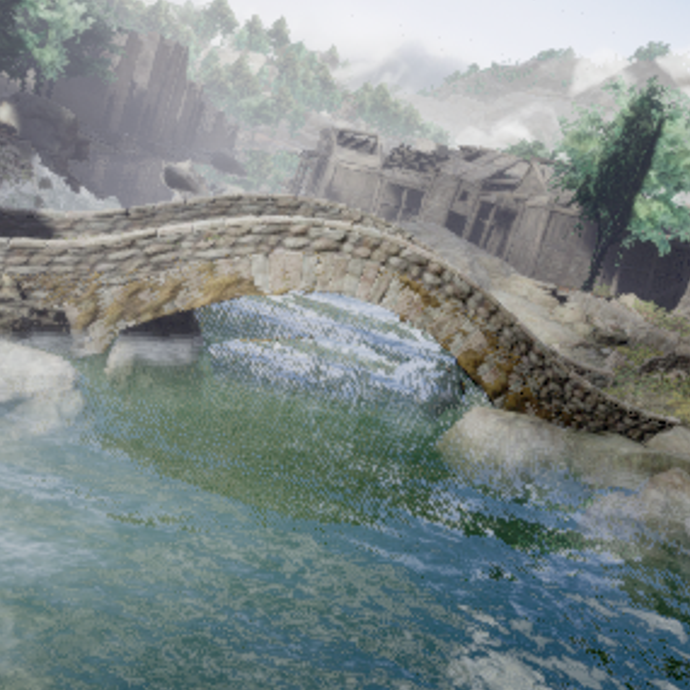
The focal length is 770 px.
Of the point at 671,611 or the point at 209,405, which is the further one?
the point at 209,405

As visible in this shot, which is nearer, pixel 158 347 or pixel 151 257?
pixel 151 257

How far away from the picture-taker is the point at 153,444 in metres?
16.5

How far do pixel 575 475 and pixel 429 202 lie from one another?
4912 cm

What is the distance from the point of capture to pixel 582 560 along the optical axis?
1564 cm

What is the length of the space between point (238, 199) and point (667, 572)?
1373 cm

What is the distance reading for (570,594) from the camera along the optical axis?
14439 millimetres

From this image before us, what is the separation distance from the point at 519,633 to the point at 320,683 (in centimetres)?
367

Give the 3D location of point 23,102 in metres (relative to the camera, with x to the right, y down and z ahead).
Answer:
(-21.62, -16.89, 55.05)

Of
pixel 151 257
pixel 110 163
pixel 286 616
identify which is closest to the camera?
pixel 286 616

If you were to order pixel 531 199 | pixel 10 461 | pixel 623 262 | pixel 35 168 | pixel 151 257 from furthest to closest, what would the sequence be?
pixel 531 199, pixel 623 262, pixel 35 168, pixel 151 257, pixel 10 461

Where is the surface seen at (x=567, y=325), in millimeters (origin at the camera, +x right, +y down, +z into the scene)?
(9776, -898, 32781)

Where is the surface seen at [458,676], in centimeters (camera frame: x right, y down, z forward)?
(176, 475, 1192)

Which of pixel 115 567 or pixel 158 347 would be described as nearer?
pixel 115 567

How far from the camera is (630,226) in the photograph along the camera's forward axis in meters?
45.2

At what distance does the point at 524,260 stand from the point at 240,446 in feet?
124

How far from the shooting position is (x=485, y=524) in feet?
54.2

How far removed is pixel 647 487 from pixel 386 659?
8.26 meters

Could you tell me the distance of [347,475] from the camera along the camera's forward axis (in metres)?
17.4

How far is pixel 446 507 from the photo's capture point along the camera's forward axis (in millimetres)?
16993

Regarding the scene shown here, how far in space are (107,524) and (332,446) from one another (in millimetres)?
6431

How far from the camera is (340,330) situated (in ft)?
98.6

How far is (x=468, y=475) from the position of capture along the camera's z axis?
61.2 ft
